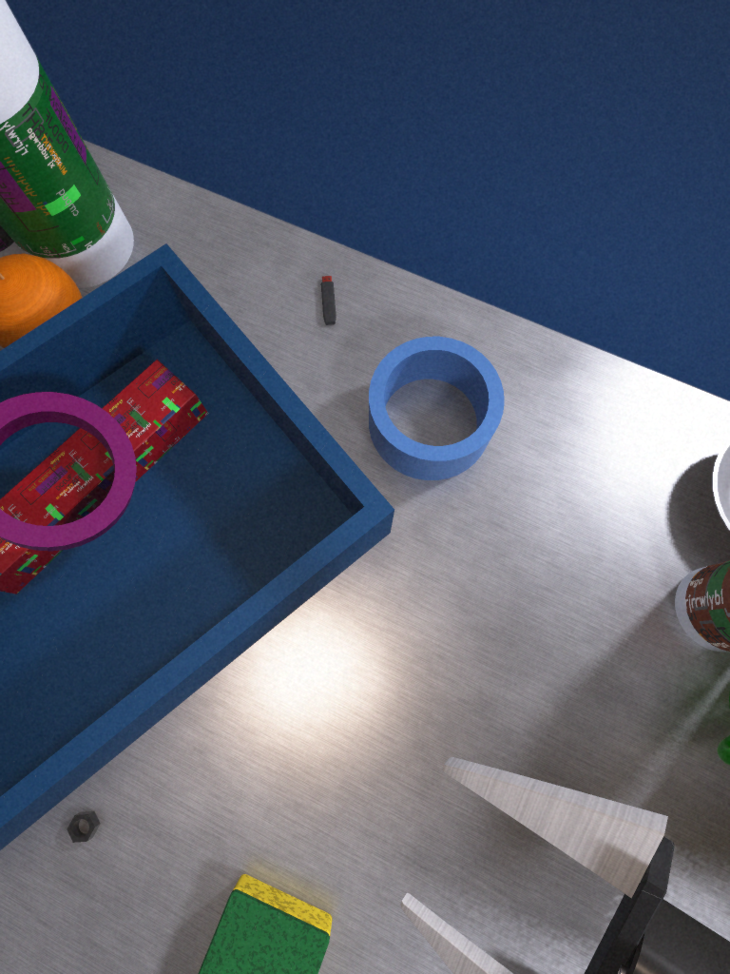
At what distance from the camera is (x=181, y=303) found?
467mm

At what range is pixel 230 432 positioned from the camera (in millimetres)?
463

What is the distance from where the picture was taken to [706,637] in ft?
1.319

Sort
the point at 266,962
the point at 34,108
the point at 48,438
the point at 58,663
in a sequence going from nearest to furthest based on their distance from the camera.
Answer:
the point at 266,962, the point at 34,108, the point at 58,663, the point at 48,438

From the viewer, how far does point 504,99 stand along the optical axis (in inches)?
69.63

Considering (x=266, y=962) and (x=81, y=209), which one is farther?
(x=81, y=209)

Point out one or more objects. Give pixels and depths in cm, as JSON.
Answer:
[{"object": "nut", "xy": [76, 830], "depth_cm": 38.5}]

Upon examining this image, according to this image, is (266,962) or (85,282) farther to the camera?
(85,282)

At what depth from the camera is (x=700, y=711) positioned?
40.8 cm

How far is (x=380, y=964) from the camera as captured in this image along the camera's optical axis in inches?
14.46

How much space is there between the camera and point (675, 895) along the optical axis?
1.237 feet

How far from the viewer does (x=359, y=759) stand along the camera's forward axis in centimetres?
40.0

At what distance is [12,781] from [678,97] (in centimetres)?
228.3

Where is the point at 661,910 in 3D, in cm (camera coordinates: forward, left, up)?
(19.1, -9.7, -13.9)

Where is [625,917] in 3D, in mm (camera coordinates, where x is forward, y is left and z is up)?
(181, -81, -134)

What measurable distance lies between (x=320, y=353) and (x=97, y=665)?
0.292m

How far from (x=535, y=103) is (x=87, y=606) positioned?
77.46 inches

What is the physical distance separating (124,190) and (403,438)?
1.185 ft
